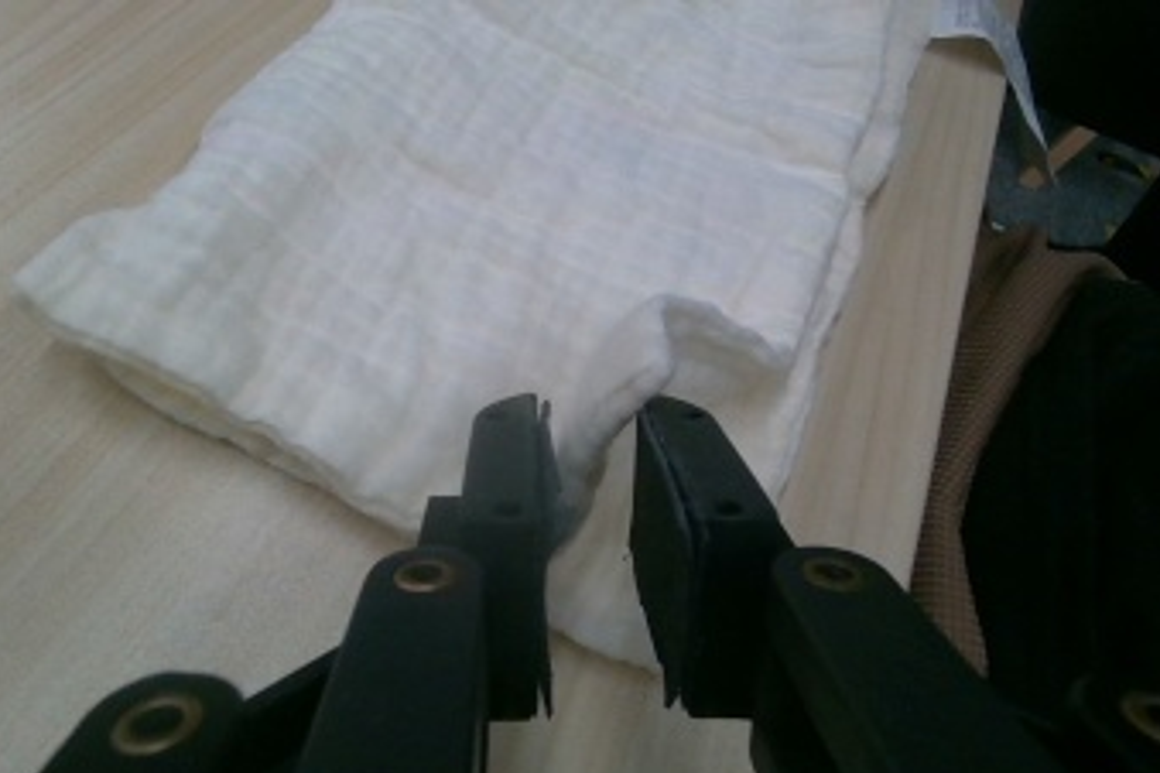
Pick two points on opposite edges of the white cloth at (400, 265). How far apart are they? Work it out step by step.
Real size ≈ 18.3 cm
Edges: (29, 265), (853, 265)
Apparent size = 853 - 29 = 824 px
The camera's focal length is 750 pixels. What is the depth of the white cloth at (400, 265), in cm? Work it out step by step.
Distance from the camera = focal length · real size / apparent size = 750 · 18.3 / 824 = 16.7 cm
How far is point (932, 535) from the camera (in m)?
0.24
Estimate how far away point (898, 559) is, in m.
0.15
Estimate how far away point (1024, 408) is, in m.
0.26
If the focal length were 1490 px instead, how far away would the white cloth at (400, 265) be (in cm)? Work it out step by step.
Distance from the camera = focal length · real size / apparent size = 1490 · 18.3 / 824 = 33.1 cm
